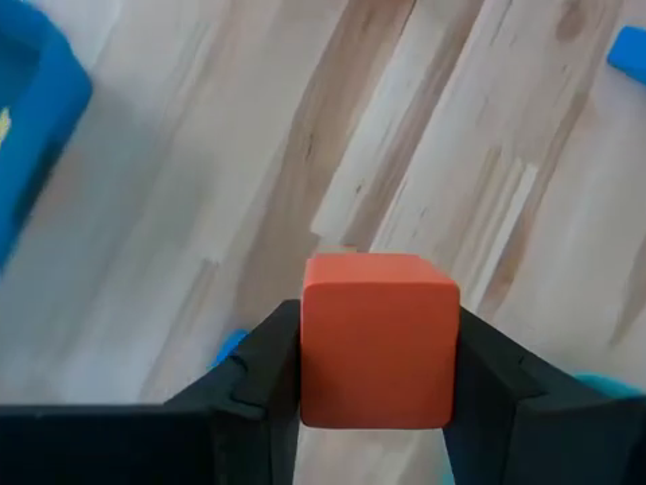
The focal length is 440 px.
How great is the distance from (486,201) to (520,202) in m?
0.025

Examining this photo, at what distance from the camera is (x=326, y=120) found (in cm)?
30.6

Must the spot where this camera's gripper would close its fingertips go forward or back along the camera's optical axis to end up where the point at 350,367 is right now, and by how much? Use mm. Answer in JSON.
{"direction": "back", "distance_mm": 27}

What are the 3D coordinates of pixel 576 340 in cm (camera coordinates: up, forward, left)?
(-7.2, 31.5, -18.6)

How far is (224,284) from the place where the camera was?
0.299m

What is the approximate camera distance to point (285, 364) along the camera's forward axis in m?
0.073

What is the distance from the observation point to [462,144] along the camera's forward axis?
31.2cm

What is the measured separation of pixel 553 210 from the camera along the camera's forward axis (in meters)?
0.316

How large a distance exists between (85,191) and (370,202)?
0.194 m

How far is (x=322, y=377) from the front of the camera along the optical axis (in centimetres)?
8.3

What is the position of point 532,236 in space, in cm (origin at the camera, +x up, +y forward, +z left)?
(0.4, 31.4, -15.2)

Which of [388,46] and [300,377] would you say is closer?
[300,377]

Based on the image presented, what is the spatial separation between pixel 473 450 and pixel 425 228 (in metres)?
0.243

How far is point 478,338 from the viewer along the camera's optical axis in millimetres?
82

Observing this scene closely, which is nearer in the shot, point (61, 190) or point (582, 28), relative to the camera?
point (61, 190)

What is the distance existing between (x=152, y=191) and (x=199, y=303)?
82mm

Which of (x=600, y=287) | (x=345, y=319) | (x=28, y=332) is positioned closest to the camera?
(x=345, y=319)

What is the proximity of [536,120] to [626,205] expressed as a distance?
0.305ft

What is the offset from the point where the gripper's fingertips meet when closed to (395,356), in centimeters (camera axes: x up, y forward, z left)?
(-0.1, -2.7, -0.2)

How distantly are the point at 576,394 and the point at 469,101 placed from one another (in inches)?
11.32

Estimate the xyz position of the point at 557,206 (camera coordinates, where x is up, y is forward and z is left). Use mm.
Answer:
(26, 316, -172)

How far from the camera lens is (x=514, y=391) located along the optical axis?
0.207 ft

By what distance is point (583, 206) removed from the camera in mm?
317

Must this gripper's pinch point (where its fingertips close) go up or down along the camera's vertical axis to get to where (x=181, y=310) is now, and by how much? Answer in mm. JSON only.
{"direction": "down", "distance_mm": 26}

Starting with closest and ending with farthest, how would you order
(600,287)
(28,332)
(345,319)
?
(345,319)
(28,332)
(600,287)

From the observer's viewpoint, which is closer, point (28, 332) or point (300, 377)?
point (300, 377)

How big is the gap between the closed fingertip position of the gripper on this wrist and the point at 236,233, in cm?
20.5
